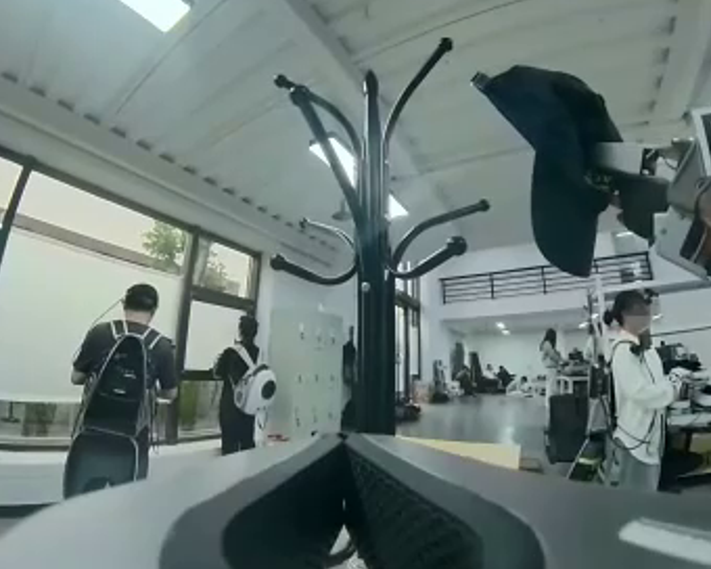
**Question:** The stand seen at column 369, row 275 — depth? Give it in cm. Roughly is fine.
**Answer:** 41 centimeters

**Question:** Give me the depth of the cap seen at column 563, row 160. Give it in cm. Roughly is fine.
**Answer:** 30 centimeters

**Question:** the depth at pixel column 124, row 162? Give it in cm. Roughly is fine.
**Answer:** 210 centimeters

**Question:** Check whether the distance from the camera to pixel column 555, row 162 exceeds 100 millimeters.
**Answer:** Yes

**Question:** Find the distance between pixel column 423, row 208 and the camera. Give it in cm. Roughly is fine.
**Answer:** 314 centimeters

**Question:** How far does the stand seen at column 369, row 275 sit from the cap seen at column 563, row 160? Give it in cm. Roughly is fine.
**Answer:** 27 centimeters

